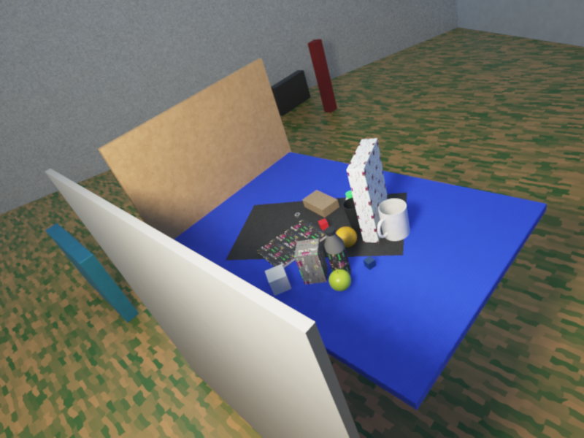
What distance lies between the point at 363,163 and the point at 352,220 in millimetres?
259

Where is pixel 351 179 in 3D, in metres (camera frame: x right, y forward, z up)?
(0.179, 1.209, 0.118)

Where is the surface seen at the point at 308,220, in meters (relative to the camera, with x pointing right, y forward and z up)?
(0.063, 1.543, -0.004)

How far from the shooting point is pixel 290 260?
1370 mm

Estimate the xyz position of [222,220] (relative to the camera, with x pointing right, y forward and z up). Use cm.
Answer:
(-29.7, 171.3, -0.8)

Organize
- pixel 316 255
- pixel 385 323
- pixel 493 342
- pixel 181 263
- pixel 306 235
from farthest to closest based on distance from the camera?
pixel 493 342 → pixel 306 235 → pixel 316 255 → pixel 385 323 → pixel 181 263

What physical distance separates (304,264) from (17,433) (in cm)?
187.1

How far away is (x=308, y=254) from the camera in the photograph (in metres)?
1.198

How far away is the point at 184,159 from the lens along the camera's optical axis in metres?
1.644

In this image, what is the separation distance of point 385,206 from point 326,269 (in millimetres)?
289

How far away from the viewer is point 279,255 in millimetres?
1409

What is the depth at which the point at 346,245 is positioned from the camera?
1.327 metres

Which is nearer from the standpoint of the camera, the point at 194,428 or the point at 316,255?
the point at 316,255

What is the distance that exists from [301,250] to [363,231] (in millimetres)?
236

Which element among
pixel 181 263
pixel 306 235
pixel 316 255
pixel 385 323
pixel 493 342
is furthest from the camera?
pixel 493 342

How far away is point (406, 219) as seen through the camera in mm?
1284

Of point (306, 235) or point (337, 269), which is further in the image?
point (306, 235)

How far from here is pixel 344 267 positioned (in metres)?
1.227

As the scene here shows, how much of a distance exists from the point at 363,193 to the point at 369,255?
7.75 inches

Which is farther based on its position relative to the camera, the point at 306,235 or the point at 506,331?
the point at 506,331

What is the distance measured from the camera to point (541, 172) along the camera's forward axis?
96.49 inches

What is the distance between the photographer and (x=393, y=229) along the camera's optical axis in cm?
129.0

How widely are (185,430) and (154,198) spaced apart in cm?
103.0
